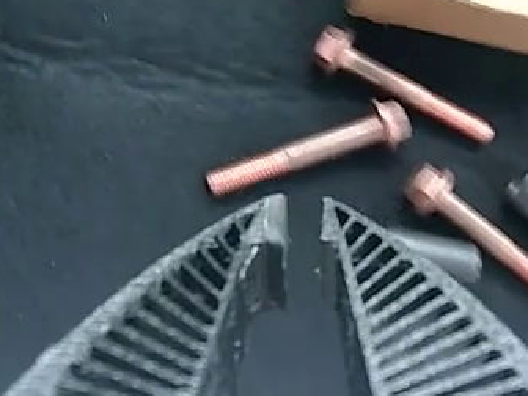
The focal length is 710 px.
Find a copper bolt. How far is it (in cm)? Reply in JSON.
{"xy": [333, 46], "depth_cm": 25.5}
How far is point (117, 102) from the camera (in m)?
0.25
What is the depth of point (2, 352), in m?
0.22
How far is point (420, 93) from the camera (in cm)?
26.1
